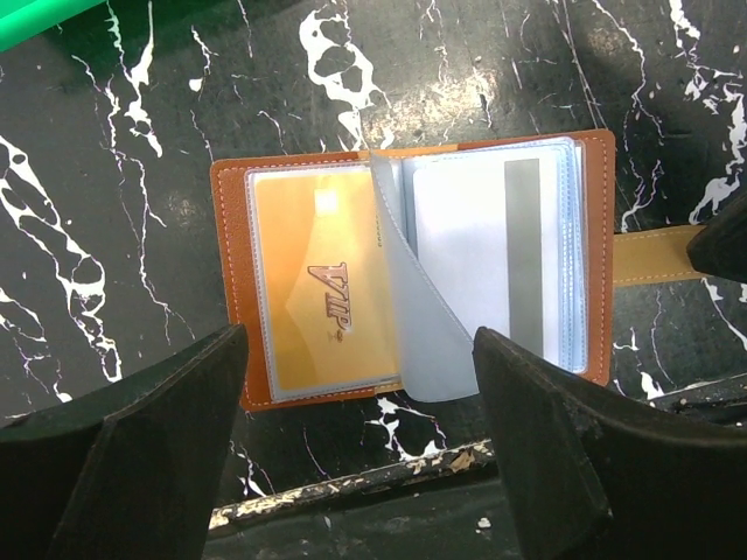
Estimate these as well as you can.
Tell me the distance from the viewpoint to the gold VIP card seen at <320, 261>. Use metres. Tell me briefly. Looking through the camera, the gold VIP card seen at <320, 261> is about 0.18 meters away.
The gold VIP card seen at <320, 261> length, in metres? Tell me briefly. The real-world length of the gold VIP card seen at <320, 261> comes to approximately 0.09 meters.
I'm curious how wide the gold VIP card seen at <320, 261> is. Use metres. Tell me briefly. The gold VIP card seen at <320, 261> measures 0.05 meters across.
